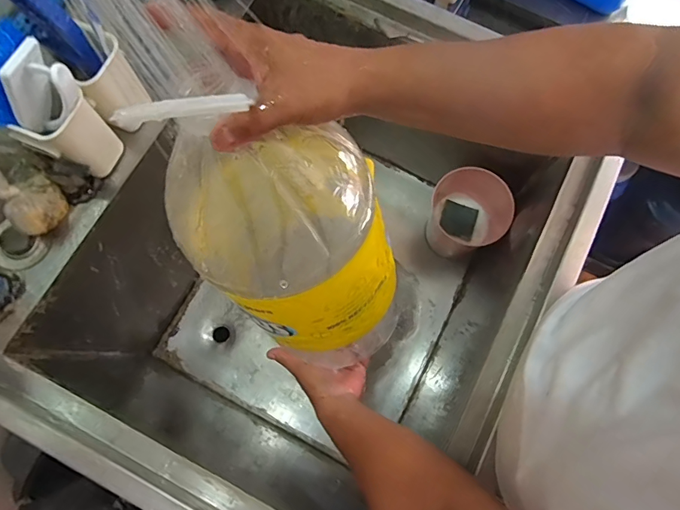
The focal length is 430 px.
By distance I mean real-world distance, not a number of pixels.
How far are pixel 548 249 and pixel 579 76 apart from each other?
292mm

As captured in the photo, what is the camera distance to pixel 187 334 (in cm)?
93.0

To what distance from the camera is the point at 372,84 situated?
1.000 feet

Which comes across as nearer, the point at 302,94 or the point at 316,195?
the point at 302,94

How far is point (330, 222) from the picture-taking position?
0.35 m

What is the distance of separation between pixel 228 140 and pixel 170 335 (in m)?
0.75

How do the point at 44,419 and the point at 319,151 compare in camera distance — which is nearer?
the point at 319,151

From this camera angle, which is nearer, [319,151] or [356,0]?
[319,151]

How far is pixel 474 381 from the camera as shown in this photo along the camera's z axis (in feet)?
1.72

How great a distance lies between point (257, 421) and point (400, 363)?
319 millimetres

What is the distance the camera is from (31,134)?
473 mm

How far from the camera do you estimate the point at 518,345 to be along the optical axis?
0.51m

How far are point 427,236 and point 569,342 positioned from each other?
57.0 centimetres

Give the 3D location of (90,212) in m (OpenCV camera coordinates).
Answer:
(-0.321, -0.054, 0.569)

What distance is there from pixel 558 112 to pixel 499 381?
0.32 meters

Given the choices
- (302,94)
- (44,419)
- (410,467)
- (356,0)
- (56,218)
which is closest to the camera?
(302,94)

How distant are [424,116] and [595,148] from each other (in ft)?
0.46

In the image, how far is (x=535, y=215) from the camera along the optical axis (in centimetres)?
67.1

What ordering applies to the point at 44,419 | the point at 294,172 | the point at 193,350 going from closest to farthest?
1. the point at 294,172
2. the point at 44,419
3. the point at 193,350

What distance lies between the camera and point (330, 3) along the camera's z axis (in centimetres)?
63.7

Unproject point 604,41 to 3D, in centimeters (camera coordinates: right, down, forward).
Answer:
(18.5, -15.0, 28.8)

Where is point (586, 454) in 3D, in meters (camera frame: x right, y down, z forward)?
(0.160, 0.129, 0.267)

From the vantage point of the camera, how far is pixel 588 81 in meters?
0.30
